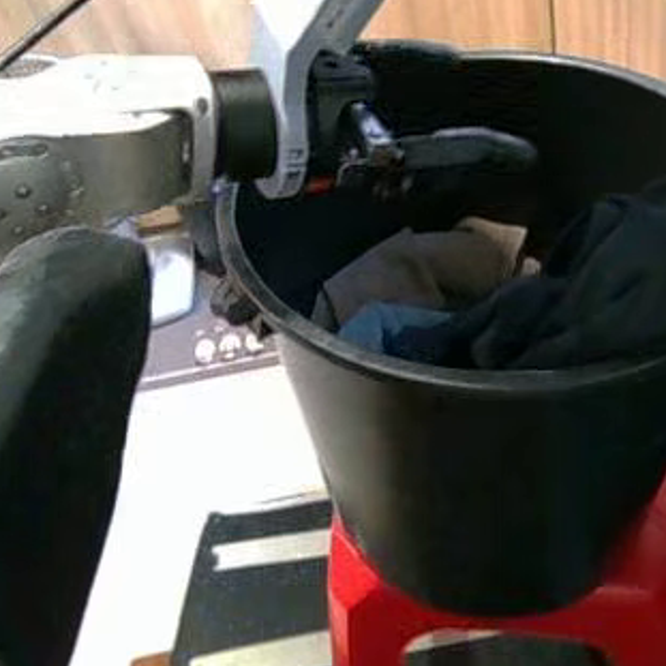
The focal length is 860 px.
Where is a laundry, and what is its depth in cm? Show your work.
Location: (455, 268)
Edges: (323, 286), (518, 255)
Size in pixels = sqrt((518 - 323)**2 + (286 - 255)**2) = 197 px
Actual size ~ 13.2 cm
Distance = focal length * actual size / size in pixels = 860 * 13.2 / 197 = 57.6 cm
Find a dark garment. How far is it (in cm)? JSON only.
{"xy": [611, 298], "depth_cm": 38.0}
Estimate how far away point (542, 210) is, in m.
0.594
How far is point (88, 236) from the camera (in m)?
0.090
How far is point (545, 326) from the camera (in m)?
0.406
